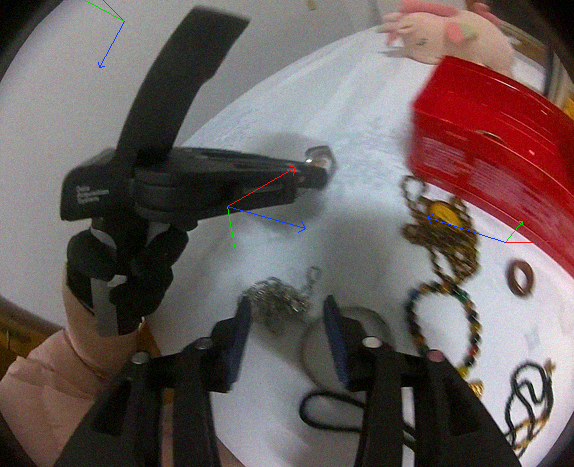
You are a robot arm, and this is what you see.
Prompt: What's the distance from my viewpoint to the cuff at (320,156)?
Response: 7.0in from the camera.

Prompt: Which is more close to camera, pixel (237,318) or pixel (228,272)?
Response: Pixel (237,318) is the nearer one.

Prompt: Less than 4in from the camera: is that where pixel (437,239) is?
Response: No.

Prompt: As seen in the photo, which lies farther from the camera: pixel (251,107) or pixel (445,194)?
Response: Pixel (251,107) lies farther out.

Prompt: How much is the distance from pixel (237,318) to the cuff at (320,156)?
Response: About 5.8in.

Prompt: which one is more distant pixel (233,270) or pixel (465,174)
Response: Pixel (233,270) sits farther back.

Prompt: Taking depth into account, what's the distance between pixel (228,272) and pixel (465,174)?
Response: They're about 8.3in apart.

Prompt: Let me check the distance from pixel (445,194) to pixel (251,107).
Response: Around 13.9in.

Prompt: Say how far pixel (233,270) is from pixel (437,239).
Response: It's about 6.6in.

